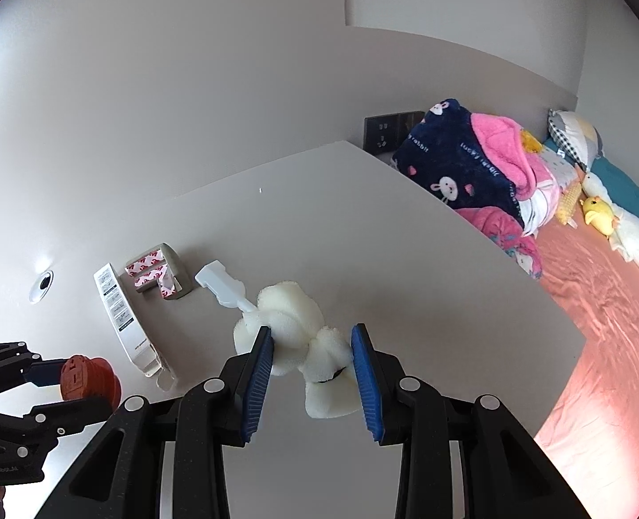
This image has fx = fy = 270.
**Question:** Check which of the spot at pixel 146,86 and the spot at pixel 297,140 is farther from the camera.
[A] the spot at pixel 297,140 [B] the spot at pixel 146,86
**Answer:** [A]

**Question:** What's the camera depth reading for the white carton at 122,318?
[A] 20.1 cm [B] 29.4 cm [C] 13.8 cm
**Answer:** [A]

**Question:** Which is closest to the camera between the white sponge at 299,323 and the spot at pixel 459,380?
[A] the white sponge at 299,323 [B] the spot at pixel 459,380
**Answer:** [A]

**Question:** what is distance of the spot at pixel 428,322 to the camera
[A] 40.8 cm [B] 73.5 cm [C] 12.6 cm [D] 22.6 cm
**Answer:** [D]

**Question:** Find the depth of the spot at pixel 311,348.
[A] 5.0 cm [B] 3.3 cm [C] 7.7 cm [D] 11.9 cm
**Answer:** [D]

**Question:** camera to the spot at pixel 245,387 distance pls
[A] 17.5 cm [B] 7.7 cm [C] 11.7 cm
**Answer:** [B]

